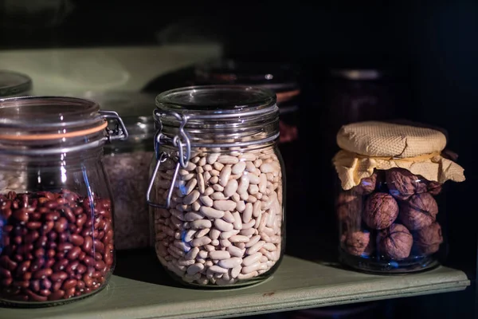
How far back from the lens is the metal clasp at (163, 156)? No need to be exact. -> ~84 cm
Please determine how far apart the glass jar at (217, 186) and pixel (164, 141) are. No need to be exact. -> ~6 cm
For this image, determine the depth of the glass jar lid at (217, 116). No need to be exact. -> ~82 cm
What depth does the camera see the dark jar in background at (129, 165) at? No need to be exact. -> ~91 cm
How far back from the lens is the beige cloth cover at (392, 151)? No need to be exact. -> ~84 cm
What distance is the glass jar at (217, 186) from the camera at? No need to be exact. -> ~81 cm
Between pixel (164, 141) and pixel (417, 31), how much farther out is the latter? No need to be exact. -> ~17 cm
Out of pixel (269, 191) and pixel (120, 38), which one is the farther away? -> pixel (120, 38)
